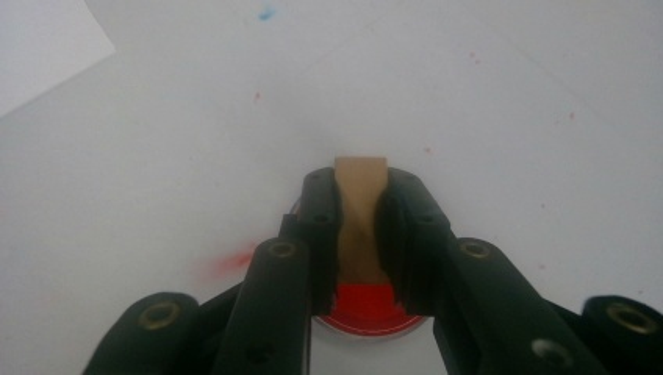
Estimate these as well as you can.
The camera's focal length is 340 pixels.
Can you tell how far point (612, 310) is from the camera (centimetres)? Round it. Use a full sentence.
From the viewpoint of this photo, point (612, 310) is 6 cm away.
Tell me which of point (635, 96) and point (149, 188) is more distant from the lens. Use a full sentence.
As for point (635, 96) and point (149, 188), the farther away is point (635, 96).
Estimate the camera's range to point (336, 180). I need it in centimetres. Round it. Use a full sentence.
Along the camera's viewing axis, point (336, 180) is 10 cm out.
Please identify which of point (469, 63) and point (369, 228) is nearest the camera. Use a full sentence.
Of point (369, 228) and point (469, 63), the one nearer the lens is point (369, 228).
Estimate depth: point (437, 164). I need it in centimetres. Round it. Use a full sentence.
From the lens, point (437, 164) is about 19 cm away.
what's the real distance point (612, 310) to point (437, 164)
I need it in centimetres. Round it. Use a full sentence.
Point (437, 164) lies at a distance from point (612, 310) of about 14 cm.
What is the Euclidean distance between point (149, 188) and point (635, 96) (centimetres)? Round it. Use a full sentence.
The Euclidean distance from point (149, 188) to point (635, 96) measures 32 cm.
